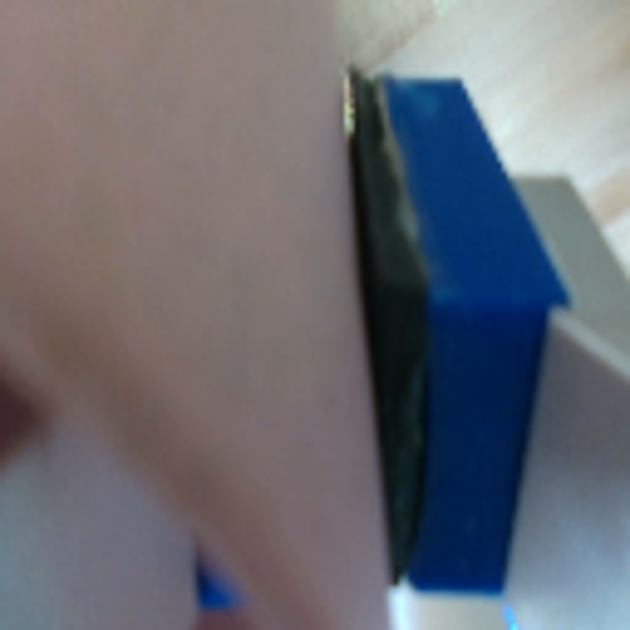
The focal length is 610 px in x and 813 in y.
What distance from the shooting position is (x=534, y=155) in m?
0.607

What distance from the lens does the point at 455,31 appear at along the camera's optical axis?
1.922 ft

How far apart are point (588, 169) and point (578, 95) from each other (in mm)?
56

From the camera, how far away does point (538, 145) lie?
1.983 ft

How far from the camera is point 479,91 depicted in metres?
0.596

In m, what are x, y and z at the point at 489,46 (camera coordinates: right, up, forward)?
(0.166, 0.191, 0.586)

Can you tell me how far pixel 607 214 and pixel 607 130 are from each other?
63 millimetres

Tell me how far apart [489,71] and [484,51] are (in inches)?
0.58

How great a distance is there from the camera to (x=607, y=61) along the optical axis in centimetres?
58.2

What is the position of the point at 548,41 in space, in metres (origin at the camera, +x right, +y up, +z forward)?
(0.220, 0.193, 0.581)

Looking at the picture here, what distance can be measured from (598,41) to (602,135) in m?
0.066

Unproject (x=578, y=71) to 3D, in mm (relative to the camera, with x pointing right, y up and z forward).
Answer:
(250, 173, 585)

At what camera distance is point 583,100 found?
0.591 meters

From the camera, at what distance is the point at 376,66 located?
1.968 ft

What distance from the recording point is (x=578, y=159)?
1.987 ft

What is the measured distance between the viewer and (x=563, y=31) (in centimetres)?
57.8
